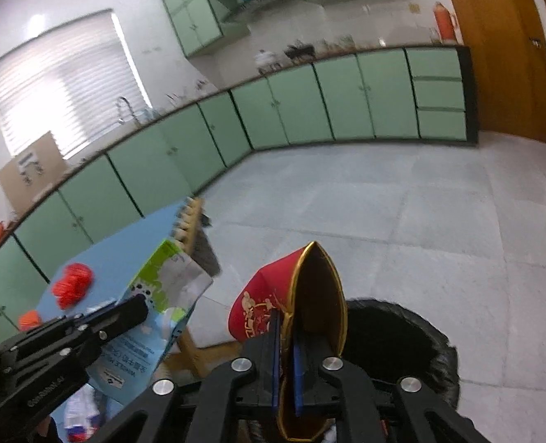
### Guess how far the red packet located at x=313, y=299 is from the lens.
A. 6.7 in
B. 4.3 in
B

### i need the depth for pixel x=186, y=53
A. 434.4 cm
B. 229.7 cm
B

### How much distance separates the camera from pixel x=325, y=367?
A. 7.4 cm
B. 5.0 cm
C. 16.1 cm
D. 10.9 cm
A

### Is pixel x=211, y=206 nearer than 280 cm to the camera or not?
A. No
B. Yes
B

